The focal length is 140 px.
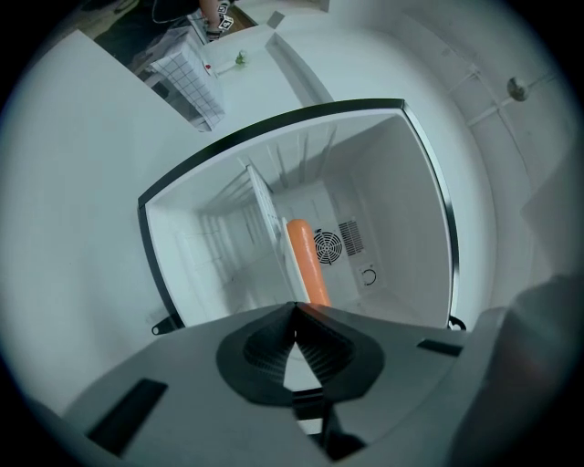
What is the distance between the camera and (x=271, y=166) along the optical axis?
201 millimetres

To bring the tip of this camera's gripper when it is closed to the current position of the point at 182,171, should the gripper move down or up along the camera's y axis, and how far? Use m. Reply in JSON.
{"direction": "up", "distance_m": 0.136}

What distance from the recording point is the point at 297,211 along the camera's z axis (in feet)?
1.116

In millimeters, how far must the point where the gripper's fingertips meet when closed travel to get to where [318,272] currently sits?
88

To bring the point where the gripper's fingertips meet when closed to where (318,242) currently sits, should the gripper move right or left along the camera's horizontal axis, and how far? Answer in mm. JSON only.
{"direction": "right", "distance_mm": 55}

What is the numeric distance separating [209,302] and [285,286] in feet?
0.624

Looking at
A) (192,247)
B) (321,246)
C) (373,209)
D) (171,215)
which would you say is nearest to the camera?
(171,215)

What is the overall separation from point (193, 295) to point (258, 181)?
218mm

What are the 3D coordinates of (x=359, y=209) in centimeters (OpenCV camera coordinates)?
(17.3, -6.3, 33.2)

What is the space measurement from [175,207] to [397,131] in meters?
0.368

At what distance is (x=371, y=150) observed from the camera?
0.213 m

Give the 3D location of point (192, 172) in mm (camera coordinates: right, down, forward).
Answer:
(-127, -77, 144)

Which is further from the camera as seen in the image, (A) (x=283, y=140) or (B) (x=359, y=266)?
(B) (x=359, y=266)

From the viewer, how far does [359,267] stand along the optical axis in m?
0.341

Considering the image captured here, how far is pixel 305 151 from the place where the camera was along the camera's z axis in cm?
18.8

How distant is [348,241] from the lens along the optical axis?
339mm

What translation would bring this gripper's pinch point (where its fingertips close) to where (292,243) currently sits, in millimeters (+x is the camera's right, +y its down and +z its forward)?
(-9, -39, 83)

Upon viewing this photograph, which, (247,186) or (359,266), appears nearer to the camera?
(247,186)

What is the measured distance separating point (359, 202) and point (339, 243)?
117mm

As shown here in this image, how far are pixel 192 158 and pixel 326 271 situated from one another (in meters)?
0.355

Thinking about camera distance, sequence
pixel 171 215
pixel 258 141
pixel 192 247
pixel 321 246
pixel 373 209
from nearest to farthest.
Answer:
1. pixel 258 141
2. pixel 171 215
3. pixel 192 247
4. pixel 373 209
5. pixel 321 246

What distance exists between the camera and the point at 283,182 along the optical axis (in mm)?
281

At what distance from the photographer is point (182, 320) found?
15.5cm

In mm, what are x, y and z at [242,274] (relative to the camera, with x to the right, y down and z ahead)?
(-136, 109, 351)

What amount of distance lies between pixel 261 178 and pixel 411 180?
0.243 m

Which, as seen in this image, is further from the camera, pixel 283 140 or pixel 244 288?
pixel 244 288

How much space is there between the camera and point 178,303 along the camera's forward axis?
0.519 feet
